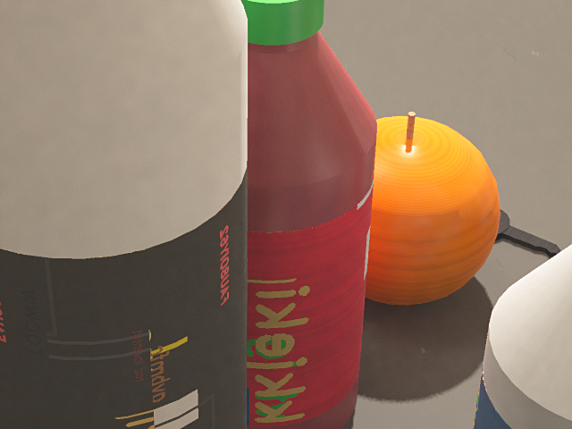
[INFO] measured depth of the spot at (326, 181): 38.3 cm
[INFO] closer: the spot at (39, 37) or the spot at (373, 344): The spot at (39, 37)
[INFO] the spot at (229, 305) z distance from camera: 33.0 cm
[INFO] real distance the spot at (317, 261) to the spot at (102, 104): 14.1 cm
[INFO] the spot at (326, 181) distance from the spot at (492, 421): 8.2 cm
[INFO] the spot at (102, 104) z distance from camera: 27.1 cm
